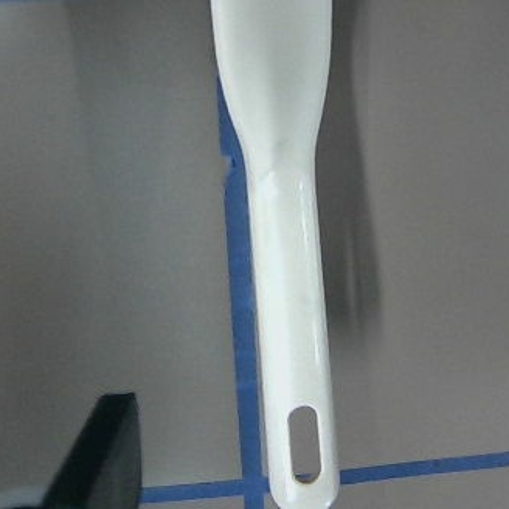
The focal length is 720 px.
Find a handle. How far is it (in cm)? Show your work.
Location: (281, 196)
Opposite edges: (260, 345), (326, 340)
Span in the image = √((326 - 260)² + (345 - 340)²) = 66 px
Actual span ≈ 2.4 cm
Distance from the camera = focal length · actual span / span in the image = 720 · 2.4 / 66 = 26.2 cm
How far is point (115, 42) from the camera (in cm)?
27.0
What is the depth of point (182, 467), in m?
0.345
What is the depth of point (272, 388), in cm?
26.4
